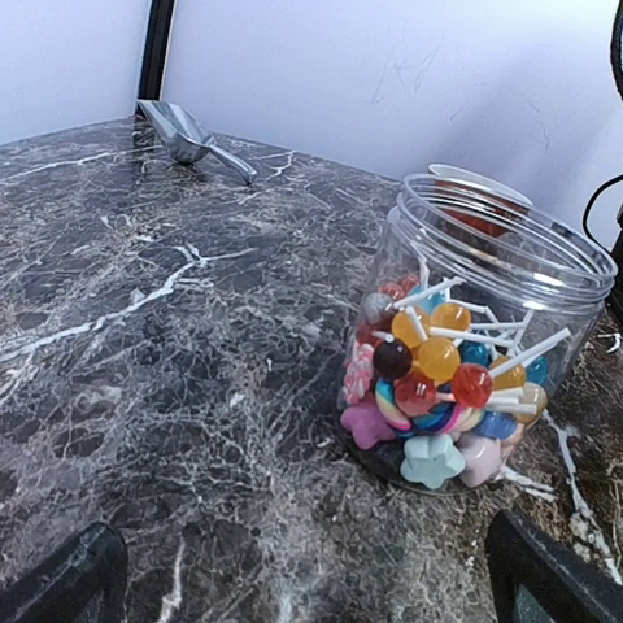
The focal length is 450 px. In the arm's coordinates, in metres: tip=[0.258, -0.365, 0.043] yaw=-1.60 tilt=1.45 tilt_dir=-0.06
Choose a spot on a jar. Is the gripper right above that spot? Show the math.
Jar: at (486, 291)
Spot straight below the gripper: (281, 605)
Offset right in the picture ~ 0.043 m
Offset up in the picture ~ 0.057 m
Picture right, in the arm's axes = (cos(yaw), sin(yaw)) = (cos(-1.60), sin(-1.60)) = (-0.029, -1.000)
Picture up, in the arm's axes = (-sin(yaw), cos(yaw)) = (1.000, -0.029)
Move = offset right * picture right + offset up * picture up = 0.043 * (-0.029, -1.000) + 0.057 * (1.000, -0.029) = (0.056, -0.045) m
Goal = tip + move = (0.258, -0.365) + (0.056, -0.045) = (0.314, -0.410) m
Length of the move = sqrt(0.056**2 + (-0.045)**2) = 0.072 m
Lined up (within 0.02 m)? 0.072 >= 0.02, so no
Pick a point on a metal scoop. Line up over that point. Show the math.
Metal scoop: at (186, 139)
Spot straight below the gripper: (281, 605)
Offset right in the picture ~ -0.123 m
Offset up in the picture ~ 0.409 m
Picture right, in the arm's axes = (cos(yaw), sin(yaw)) = (cos(-1.60), sin(-1.60)) = (-0.029, -1.000)
Picture up, in the arm's axes = (-sin(yaw), cos(yaw)) = (1.000, -0.029)
Move = offset right * picture right + offset up * picture up = -0.123 * (-0.029, -1.000) + 0.409 * (1.000, -0.029) = (0.413, 0.111) m
Goal = tip + move = (0.258, -0.365) + (0.413, 0.111) = (0.671, -0.254) m
Length of the move = sqrt(0.413**2 + 0.111**2) = 0.428 m
Already lined up (within 0.02 m)? 0.428 >= 0.02, so no
